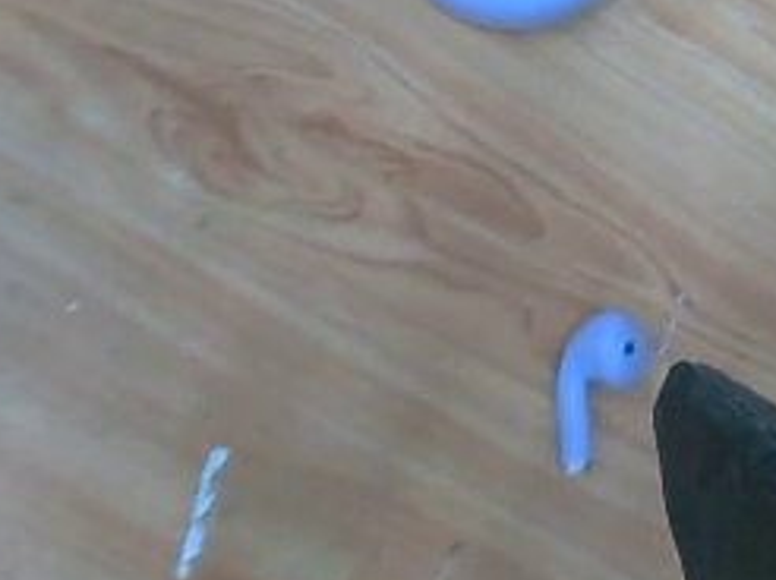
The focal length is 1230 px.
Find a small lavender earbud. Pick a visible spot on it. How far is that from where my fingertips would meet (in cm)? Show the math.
Where the fingertips would meet: pixel (290, 396), depth ~ 14.9 cm
Small lavender earbud: pixel (610, 351), depth ~ 24.2 cm
Ahead = object depth - fingertip depth = 24.2 - 14.9 = 9.3 cm
Right of the fingertips ~ 5.9 cm
Down from the fingertips ~ 0.4 cm
Distance = sqrt(ahead**2 + right**2 + down**2) = sqrt(9.3**2 + 5.9**2 + 0.4**2) = 11.0 cm
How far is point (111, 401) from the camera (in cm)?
24.3
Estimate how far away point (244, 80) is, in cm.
25.3
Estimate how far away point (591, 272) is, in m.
0.26
